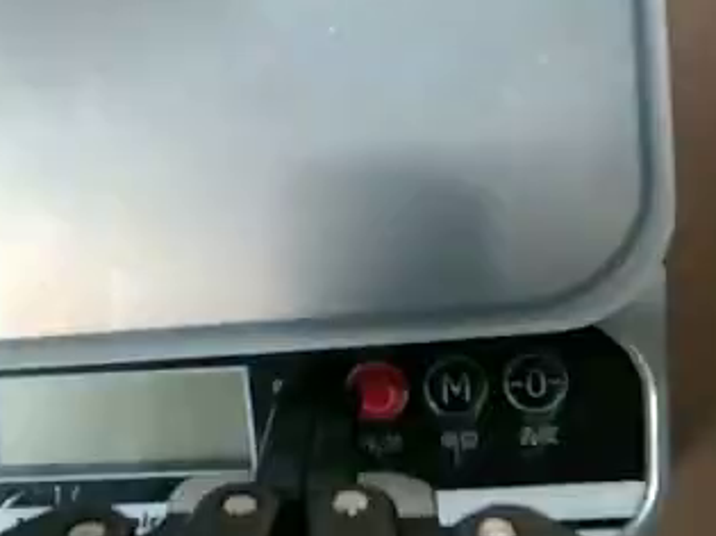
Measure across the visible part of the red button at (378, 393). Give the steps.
Real size ≈ 1.1 cm
Edge pixels: (378, 362), (378, 421)
Apparent size = 421 − 362 = 59 px
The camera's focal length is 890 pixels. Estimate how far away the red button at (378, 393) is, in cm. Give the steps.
Distance = focal length × real size ÷ apparent size = 890 × 1.1 ÷ 59 = 16.6 cm
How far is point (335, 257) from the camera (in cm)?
14.3
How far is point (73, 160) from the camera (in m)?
0.142
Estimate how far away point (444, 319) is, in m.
0.144
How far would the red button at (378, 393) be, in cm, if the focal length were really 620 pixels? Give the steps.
Distance = focal length × real size ÷ apparent size = 620 × 1.1 ÷ 59 = 11.6 cm
